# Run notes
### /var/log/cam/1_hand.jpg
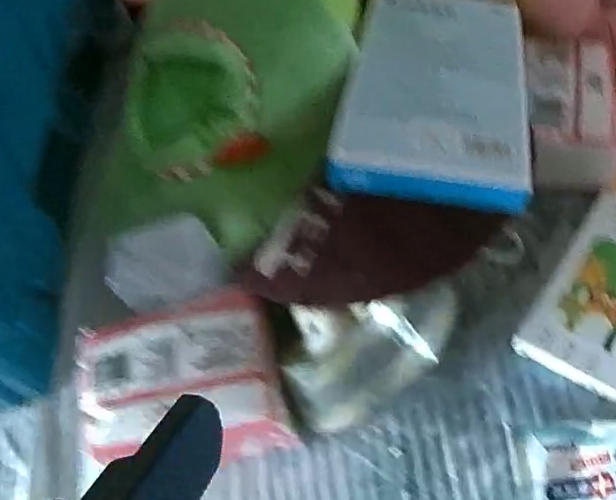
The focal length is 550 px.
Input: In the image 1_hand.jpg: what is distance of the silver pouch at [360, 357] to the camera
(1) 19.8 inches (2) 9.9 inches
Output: 2
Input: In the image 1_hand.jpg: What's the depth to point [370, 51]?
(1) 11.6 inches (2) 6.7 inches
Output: 1
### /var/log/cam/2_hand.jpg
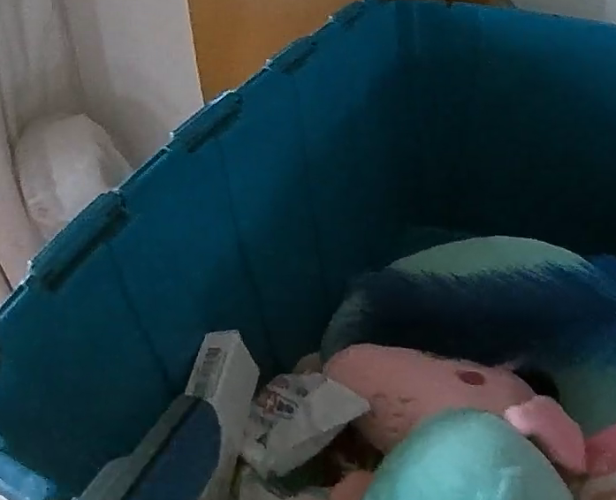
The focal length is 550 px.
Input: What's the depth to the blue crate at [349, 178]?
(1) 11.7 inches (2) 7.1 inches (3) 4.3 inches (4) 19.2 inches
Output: 4
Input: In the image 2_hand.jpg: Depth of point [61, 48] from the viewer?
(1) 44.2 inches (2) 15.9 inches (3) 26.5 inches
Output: 1
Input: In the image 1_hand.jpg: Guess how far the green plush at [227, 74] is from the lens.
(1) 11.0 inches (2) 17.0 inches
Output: 1
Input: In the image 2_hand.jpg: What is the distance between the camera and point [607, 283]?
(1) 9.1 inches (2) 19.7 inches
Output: 1
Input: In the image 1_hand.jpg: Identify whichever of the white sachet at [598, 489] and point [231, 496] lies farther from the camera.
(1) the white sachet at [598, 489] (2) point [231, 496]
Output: 2
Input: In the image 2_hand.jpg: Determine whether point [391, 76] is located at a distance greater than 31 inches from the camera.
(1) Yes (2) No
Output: 2
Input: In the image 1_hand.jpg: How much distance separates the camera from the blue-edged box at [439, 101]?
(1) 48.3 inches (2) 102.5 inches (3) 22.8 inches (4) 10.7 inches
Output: 4
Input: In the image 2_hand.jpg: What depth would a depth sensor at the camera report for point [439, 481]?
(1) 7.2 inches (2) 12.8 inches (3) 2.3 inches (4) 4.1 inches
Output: 1
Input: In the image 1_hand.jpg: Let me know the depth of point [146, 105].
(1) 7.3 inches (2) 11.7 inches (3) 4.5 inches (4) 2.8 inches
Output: 2
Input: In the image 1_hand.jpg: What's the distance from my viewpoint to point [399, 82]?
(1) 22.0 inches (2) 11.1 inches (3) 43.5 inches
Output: 2
